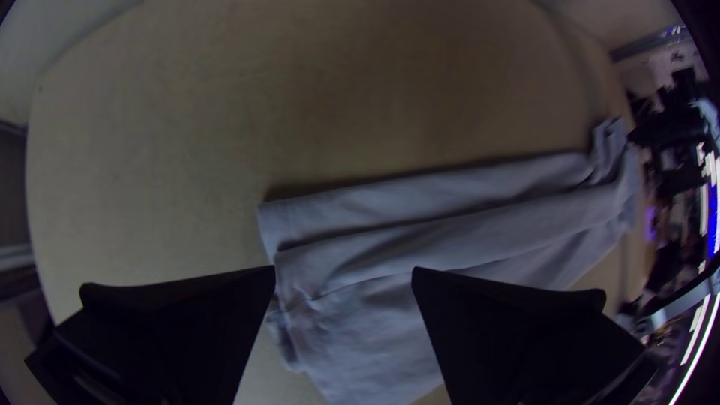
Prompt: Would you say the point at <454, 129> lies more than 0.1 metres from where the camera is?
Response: Yes

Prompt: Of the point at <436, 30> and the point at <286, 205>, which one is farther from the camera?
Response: point at <436, 30>

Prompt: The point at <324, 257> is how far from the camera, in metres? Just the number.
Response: 0.172

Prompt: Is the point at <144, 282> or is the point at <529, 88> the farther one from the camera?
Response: point at <529, 88>

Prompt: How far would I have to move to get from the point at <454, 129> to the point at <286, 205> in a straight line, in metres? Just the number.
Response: 0.153

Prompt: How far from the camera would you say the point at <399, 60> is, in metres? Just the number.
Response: 0.197

